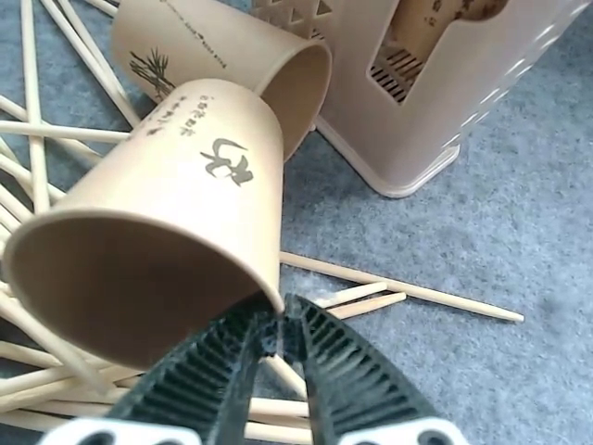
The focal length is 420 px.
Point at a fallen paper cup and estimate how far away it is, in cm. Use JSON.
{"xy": [223, 56], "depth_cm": 17.0}
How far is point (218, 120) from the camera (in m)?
0.127
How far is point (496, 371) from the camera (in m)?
0.205
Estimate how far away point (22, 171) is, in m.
0.191
